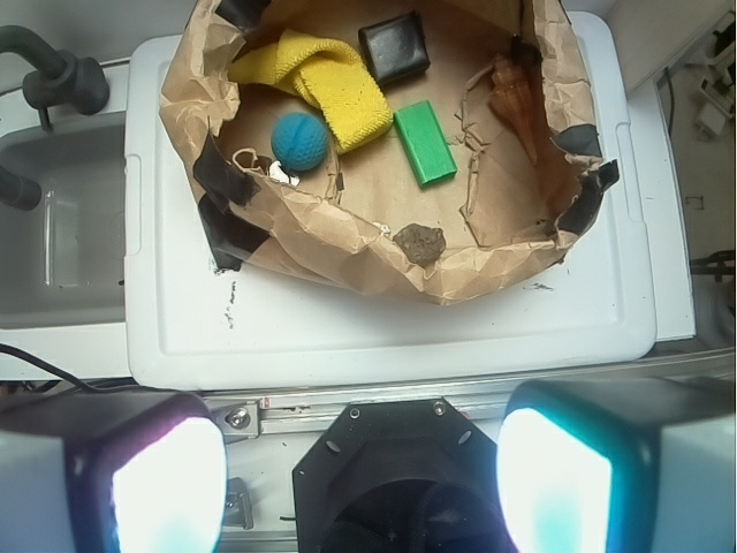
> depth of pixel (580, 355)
roughly 30.8 cm
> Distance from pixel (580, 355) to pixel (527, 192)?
roughly 14.3 cm
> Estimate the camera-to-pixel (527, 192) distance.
roughly 28.8 cm
